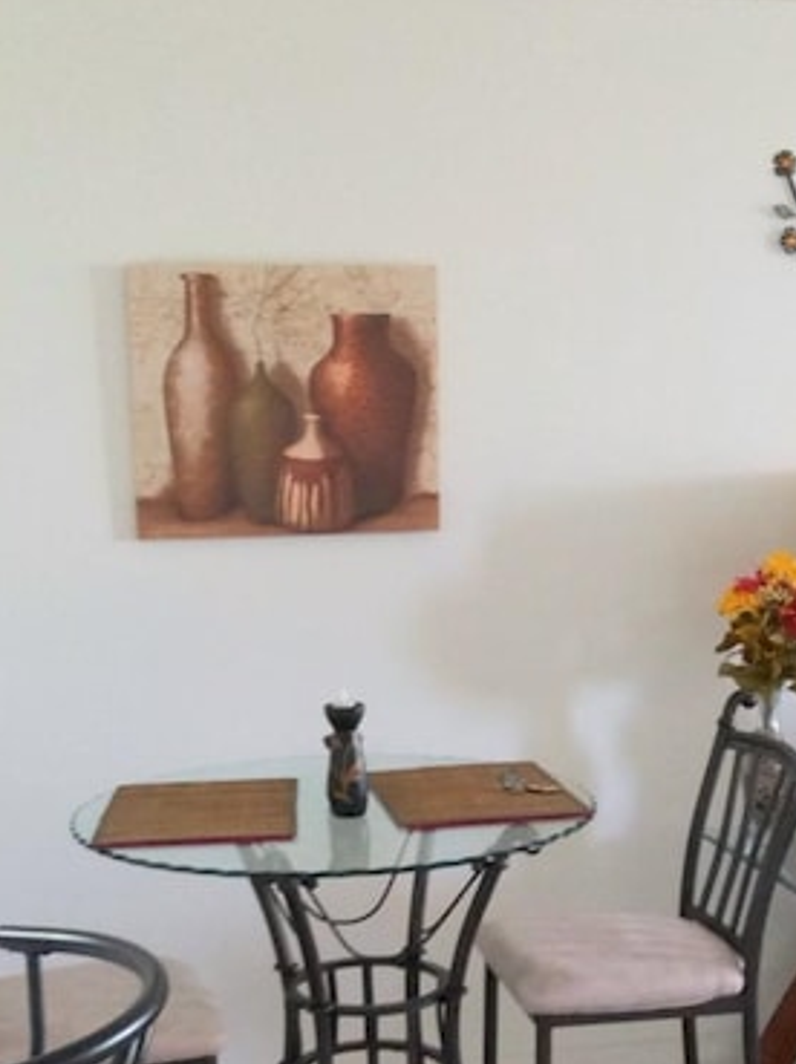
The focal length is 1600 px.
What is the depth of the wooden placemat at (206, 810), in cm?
273.2
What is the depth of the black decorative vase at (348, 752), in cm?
276.6
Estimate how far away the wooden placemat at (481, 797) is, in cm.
281.4
